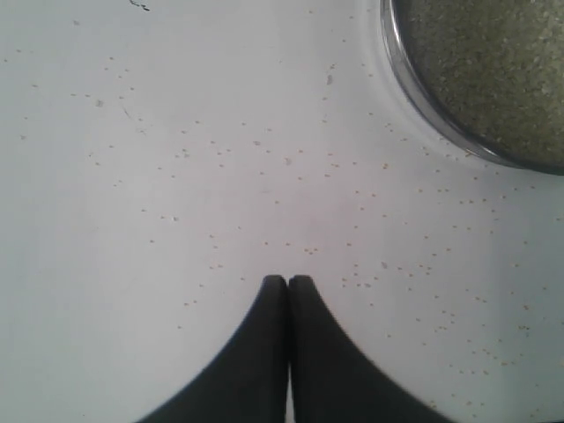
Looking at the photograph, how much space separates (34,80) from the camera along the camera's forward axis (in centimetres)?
28.4

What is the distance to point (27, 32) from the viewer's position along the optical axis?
0.930 feet

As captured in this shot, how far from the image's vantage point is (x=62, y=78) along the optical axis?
283mm

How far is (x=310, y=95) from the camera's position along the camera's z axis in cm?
28.3

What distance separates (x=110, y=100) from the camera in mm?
283

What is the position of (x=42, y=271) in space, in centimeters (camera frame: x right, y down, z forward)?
(-15.5, 5.2, 28.5)

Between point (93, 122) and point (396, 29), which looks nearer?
point (396, 29)

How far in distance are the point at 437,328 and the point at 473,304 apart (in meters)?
0.03

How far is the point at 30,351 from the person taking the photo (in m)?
0.29

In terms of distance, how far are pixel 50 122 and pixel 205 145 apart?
0.332ft

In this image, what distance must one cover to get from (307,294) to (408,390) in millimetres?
223

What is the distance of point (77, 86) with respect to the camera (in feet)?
0.93

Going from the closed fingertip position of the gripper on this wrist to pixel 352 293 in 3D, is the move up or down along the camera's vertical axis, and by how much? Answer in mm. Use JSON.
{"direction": "down", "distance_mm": 35}

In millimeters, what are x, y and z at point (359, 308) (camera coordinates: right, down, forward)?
(52, 76, 285)

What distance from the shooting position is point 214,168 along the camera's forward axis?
11.17 inches

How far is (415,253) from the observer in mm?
284

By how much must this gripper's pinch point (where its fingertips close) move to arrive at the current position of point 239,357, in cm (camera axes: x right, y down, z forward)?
(-0.9, -0.3, -4.3)

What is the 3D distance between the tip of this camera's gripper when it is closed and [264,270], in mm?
167

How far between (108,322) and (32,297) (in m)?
0.05

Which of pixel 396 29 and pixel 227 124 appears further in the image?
pixel 227 124

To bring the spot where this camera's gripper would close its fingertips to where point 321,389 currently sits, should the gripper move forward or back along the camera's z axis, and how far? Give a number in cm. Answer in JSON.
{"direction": "back", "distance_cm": 5.3}

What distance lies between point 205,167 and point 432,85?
0.505 feet

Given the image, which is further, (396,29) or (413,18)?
(413,18)

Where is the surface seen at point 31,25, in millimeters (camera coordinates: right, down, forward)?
(-161, -108, 283)

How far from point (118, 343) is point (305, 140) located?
180 millimetres
